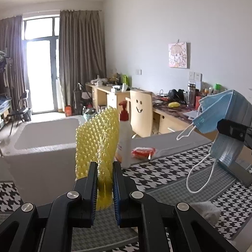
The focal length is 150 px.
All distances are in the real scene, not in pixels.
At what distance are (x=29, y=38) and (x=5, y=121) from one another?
2.175 metres

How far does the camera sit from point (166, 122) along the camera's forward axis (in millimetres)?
1094

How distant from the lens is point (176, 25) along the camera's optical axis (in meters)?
1.390

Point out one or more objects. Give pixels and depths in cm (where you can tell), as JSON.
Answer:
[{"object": "red packet", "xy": [143, 152], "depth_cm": 49.6}, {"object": "white pump bottle", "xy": [124, 137], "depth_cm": 41.3}, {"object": "yellow foam net sleeve", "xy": [96, 140]}, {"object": "houndstooth-covered table", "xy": [164, 169], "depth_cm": 44.3}, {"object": "masks", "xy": [221, 114], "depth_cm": 16.6}]

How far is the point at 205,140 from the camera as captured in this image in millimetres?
652

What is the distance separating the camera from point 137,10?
194.8 cm

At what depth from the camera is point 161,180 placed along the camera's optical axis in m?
0.397

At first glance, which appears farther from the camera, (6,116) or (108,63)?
(108,63)

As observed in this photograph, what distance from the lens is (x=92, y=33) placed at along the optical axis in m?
3.244

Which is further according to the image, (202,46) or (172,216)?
(202,46)

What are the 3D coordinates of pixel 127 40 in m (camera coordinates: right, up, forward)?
(0.075, 1.566, 2.446)

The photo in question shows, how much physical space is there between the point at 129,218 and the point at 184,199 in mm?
325

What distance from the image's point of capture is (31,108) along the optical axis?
10.367 feet

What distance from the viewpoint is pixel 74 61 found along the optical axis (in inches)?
129.12

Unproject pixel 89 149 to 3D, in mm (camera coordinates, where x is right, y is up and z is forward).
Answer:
(-36, -23, 141)

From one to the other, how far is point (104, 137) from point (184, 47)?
5.431ft

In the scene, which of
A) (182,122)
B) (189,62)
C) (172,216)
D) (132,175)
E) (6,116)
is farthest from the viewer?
(6,116)

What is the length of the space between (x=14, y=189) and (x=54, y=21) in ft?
13.436
